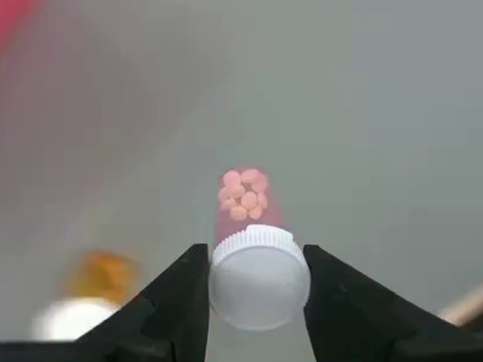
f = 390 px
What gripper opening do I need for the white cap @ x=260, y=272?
0.023 metres
